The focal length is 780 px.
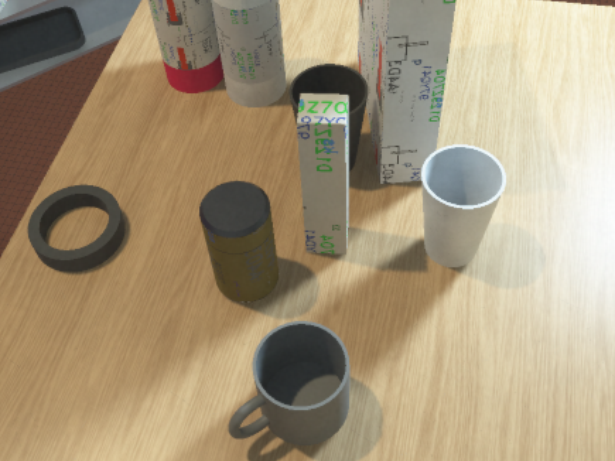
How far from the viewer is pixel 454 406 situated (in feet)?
2.373

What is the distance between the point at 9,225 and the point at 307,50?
0.949 meters

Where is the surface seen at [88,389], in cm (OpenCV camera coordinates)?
(-21.0, 15.2, 74.6)

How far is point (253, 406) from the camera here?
657 mm

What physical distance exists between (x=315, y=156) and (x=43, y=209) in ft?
1.096

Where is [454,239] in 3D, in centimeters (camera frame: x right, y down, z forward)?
(14.2, 0.9, 76.1)

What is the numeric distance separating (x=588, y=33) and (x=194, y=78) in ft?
1.665

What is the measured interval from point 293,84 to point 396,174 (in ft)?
0.502

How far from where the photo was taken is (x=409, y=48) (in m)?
0.719

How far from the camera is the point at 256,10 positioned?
840 mm

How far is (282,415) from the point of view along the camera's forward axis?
0.660 metres

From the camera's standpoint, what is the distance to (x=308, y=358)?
74.3 cm

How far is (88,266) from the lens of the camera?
822 mm

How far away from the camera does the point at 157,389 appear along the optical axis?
74.3 centimetres
